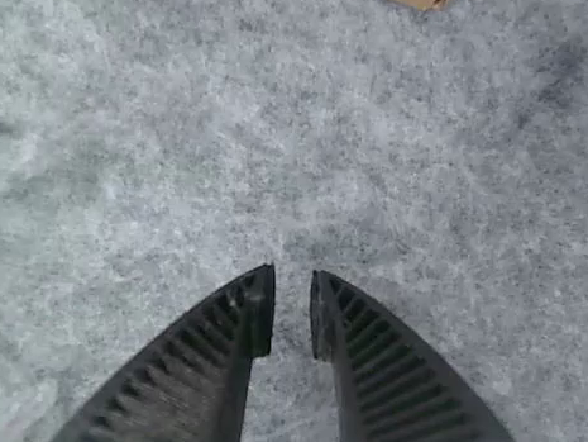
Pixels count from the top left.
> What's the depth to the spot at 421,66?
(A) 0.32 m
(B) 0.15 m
(B) 0.15 m
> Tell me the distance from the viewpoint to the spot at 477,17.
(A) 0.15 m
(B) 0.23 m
(A) 0.15 m
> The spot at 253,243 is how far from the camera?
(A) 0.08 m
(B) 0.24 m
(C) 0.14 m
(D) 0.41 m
(C) 0.14 m
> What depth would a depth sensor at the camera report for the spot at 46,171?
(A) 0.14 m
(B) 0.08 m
(A) 0.14 m
